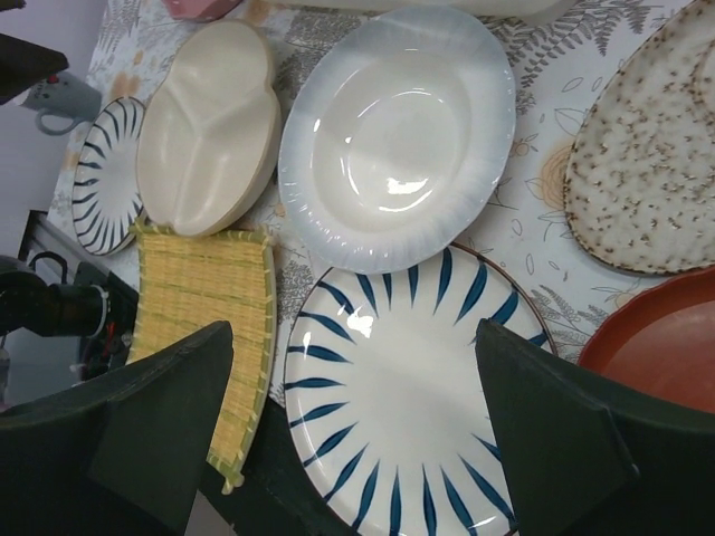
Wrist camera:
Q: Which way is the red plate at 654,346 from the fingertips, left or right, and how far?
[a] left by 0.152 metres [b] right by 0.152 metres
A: b
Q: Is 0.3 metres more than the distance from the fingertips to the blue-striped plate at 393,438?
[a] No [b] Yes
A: b
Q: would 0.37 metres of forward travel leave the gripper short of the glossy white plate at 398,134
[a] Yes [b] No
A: b
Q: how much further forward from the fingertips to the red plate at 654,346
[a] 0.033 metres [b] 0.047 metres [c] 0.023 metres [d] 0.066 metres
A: a
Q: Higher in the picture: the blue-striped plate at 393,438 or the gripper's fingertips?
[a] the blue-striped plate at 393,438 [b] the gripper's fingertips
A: b
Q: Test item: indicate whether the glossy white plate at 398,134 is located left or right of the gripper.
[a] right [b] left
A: a
